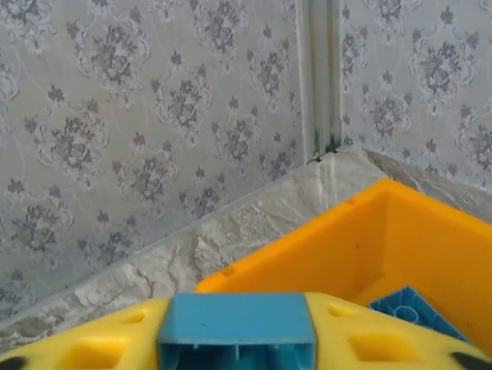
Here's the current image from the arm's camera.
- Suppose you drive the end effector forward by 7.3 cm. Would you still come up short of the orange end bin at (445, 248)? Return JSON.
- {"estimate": true}
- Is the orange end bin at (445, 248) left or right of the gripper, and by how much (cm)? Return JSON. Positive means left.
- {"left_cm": -12.1}
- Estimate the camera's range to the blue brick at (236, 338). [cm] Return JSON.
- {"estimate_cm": 7.4}
